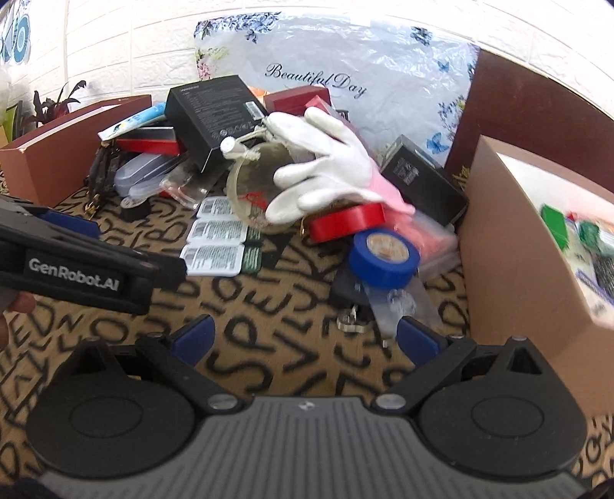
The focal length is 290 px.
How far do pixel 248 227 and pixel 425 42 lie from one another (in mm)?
367

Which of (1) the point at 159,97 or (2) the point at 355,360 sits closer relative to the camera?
(2) the point at 355,360

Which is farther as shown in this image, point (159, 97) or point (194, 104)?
point (159, 97)

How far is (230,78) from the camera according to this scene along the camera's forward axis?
0.999 ft

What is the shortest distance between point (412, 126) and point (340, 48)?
0.17 metres

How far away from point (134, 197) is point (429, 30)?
18.29 inches

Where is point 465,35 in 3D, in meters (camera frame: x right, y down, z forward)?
(0.247, -0.340, 0.301)

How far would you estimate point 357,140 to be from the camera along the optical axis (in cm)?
26.2

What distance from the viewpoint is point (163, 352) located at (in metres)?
0.07

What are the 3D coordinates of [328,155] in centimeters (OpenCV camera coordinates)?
(1.8, -8.4, 23.9)

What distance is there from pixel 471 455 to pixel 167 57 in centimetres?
68.0

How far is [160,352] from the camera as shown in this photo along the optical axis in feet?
0.24

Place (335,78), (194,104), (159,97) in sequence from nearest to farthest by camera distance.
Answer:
(194,104) < (335,78) < (159,97)

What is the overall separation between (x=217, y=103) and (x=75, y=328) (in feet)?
0.88

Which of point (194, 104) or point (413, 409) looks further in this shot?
point (194, 104)

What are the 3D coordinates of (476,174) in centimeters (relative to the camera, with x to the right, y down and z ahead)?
(18.1, -8.3, 26.3)

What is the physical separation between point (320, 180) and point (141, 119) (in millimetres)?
274

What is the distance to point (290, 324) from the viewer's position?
0.651ft

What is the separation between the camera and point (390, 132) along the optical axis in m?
0.41

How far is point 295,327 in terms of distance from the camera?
0.20 meters

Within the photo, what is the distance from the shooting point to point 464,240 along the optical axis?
0.907 ft

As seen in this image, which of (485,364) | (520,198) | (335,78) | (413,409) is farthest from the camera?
(335,78)

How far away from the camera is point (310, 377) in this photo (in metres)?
0.17
